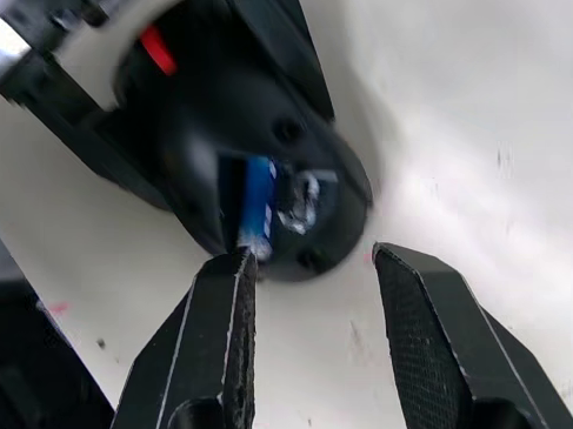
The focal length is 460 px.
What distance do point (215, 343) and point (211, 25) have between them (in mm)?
121

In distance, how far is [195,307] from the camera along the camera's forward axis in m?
0.07

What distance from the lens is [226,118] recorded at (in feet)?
0.48

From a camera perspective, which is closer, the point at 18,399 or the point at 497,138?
the point at 497,138

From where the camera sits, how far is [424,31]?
15.7 centimetres

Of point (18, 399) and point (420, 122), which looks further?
point (18, 399)

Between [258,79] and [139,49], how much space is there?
1.71 inches

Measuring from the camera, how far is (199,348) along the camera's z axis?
0.06 m

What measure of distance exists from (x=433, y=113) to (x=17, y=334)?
31.3cm

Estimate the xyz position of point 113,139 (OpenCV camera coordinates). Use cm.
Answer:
(-5.9, -2.6, 15.4)

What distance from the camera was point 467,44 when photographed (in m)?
0.15

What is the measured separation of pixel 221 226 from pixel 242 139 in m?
0.03

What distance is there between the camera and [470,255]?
157 millimetres

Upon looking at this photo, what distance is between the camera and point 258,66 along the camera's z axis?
0.487 feet

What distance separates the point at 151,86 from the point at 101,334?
105mm

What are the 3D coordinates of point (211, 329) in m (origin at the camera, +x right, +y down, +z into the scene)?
(-0.011, 0.017, 0.066)

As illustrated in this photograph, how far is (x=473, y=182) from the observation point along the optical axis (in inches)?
6.16

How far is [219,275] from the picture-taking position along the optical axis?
0.08 m

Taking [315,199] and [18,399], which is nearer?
[315,199]

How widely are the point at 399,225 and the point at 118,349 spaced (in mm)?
124

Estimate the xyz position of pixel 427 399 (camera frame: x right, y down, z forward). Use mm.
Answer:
(21, 28, 70)
